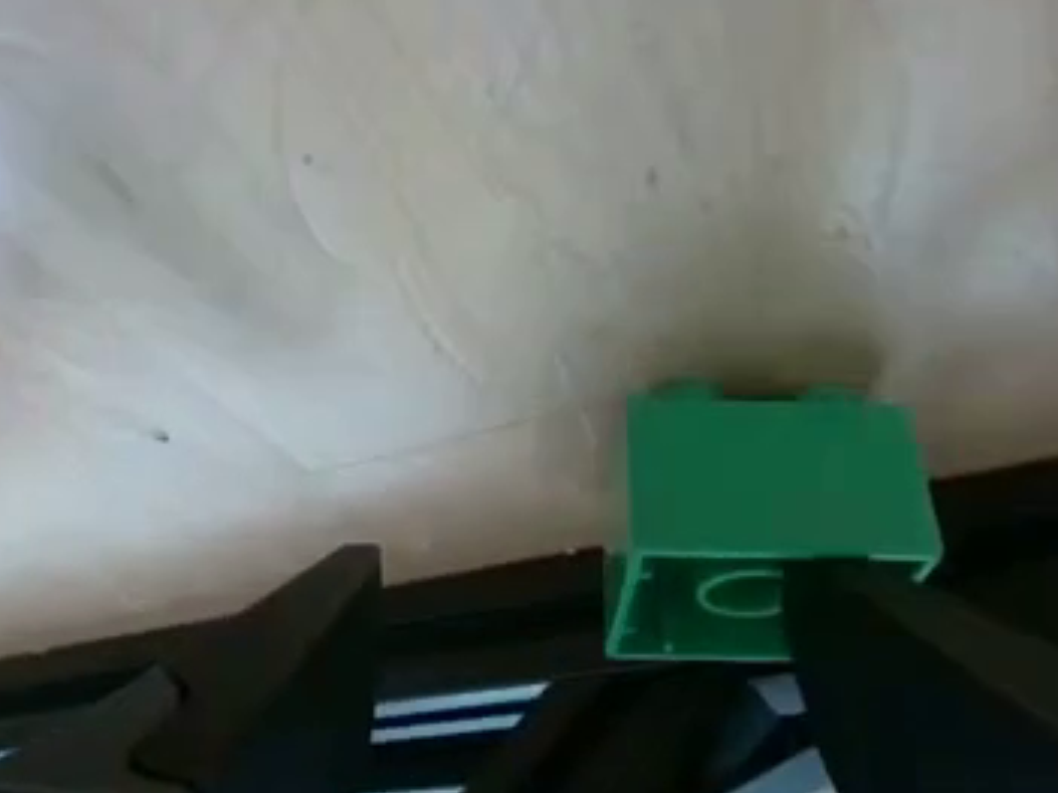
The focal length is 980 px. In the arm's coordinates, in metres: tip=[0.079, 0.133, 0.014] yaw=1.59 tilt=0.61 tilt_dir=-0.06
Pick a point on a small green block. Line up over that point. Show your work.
Small green block: at (767, 523)
Going straight down, the gripper lands at: (581, 401)
Offset right in the picture ≈ 0.019 m
Offset up in the picture ≈ 0.011 m (as if seen from straight overhead; perspective puts the point's pixel below the landing spot)
Picture right, in the arm's axes = (cos(yaw), sin(yaw)) = (cos(1.59), sin(1.59)) = (-0.019, 1.000)
Picture up, in the arm's axes = (-sin(yaw), cos(yaw)) = (-1.000, -0.019)
Move = offset right × picture right + offset up × picture up = 0.019 × (-0.019, 1.000) + 0.011 × (-1.000, -0.019) = (-0.011, 0.019) m
New position = tip + move = (0.079, 0.133) + (-0.011, 0.019) = (0.068, 0.152) m
Length of the move = √((-0.011)² + 0.019²) = 0.022 m
Lined up already (within 0.02 m)? 0.022 ≥ 0.02, so no
